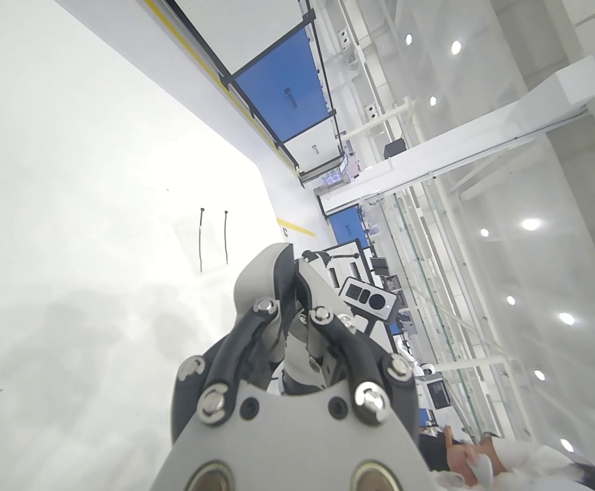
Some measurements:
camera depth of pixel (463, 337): 4047 millimetres
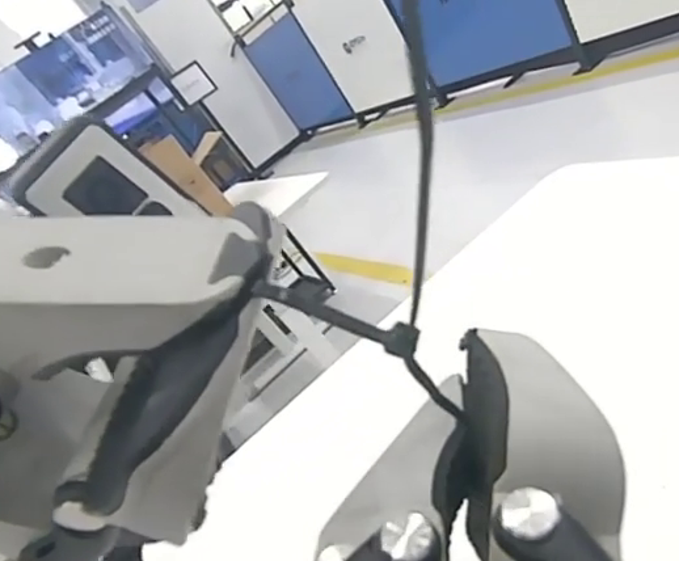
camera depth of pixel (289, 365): 2138 millimetres
